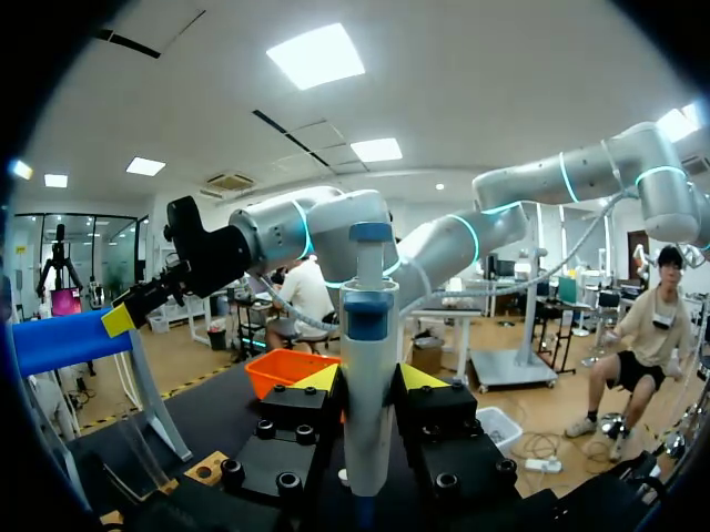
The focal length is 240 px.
(1) I'm trying to figure out if the point at <174, 325> or the pipette at <368, 333> is closer to the camera. Which?
1) the point at <174, 325>
2) the pipette at <368, 333>
Solution: 2
(2) I'm trying to figure out if the point at <262, 338> or the point at <292, 164> is closer to the camera. Which?
1) the point at <292, 164>
2) the point at <262, 338>
Solution: 2
(3) I'm trying to figure out if the point at <545, 323> or the point at <384, 186> is closer to the camera. Which?
1) the point at <545, 323>
2) the point at <384, 186>
Solution: 1
(4) I'm trying to figure out if the point at <519, 367> or the point at <198, 232> is closer to the camera. Which?
1) the point at <519, 367>
2) the point at <198, 232>
Solution: 2
